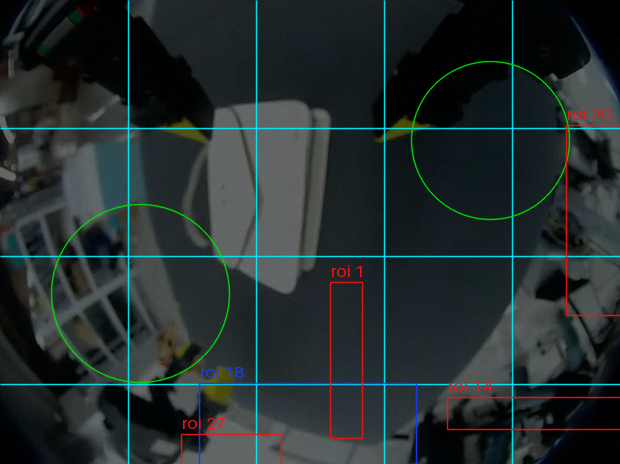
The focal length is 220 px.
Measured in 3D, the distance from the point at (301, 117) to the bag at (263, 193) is eight centimetres.
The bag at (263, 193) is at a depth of twenty-one centimetres.
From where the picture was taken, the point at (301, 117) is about seventeen centimetres away.
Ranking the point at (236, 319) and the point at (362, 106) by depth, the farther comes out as the point at (236, 319).
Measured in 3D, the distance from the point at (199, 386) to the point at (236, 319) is two hundred ninety centimetres.
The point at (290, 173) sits twenty centimetres from the camera.
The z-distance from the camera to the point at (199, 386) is two hundred seventeen centimetres.
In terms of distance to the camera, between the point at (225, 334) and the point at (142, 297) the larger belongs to the point at (142, 297).
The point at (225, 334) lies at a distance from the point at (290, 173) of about forty-four centimetres.
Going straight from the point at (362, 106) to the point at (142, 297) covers three hundred seventy centimetres.
